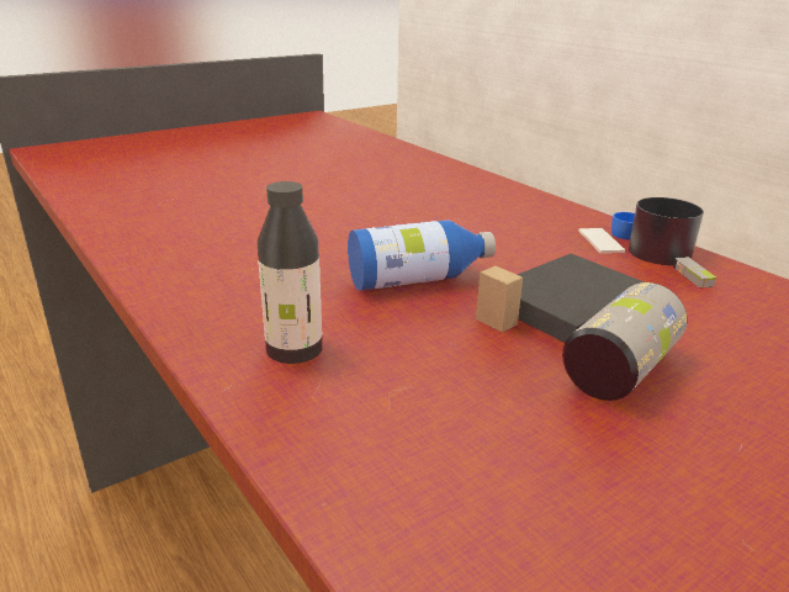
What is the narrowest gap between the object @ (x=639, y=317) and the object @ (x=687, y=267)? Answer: around 16.1 centimeters
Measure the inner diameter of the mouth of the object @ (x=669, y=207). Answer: around 7.6 centimeters
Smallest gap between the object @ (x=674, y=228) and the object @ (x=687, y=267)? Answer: around 0.5 centimeters
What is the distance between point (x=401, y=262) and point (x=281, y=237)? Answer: around 18.7 centimeters
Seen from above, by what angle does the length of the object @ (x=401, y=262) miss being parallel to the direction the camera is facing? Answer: around 71 deg
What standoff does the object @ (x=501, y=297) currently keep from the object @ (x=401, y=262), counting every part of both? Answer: around 6.3 centimeters
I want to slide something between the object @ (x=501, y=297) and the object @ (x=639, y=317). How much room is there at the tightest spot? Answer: around 7.9 centimeters
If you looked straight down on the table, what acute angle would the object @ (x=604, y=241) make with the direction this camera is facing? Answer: around 7 deg
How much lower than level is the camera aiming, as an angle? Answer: around 27 deg
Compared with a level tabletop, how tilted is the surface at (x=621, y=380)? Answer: around 90 deg
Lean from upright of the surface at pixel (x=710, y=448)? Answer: around 90 deg
